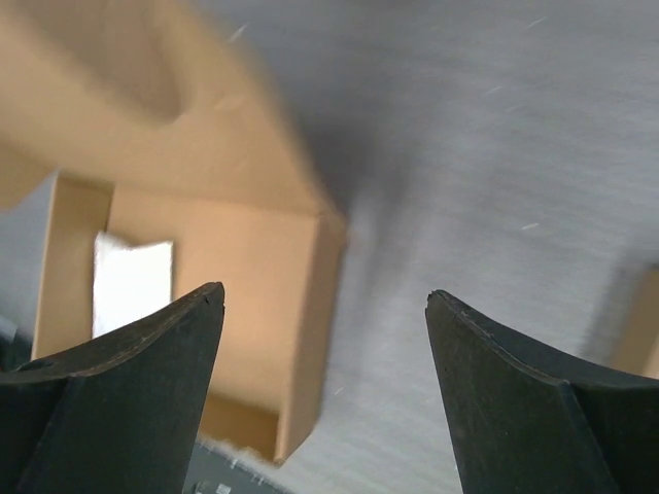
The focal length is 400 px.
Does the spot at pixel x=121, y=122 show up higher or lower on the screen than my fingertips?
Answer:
Higher
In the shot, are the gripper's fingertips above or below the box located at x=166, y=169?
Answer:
Below
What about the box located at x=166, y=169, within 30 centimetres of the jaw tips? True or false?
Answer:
True
